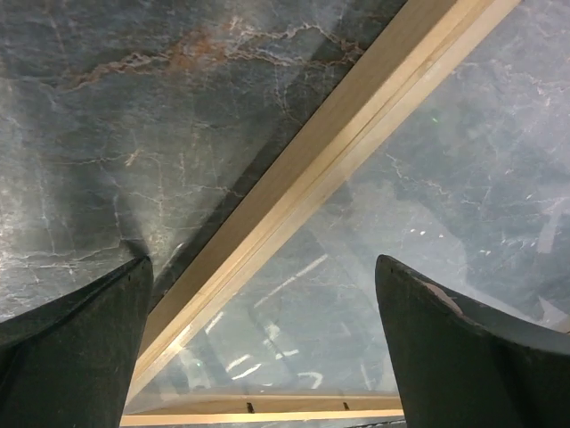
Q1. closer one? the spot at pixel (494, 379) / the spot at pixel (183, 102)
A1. Closer: the spot at pixel (494, 379)

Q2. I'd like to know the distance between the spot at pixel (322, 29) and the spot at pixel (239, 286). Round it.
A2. The distance is about 4 inches.

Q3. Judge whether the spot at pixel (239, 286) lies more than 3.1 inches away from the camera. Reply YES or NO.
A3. YES.

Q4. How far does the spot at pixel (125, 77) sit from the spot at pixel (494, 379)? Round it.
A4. About 4 inches.

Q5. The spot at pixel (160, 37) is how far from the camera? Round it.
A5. Roughly 4 inches from the viewpoint.

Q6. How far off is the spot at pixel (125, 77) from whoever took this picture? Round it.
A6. About 4 inches.

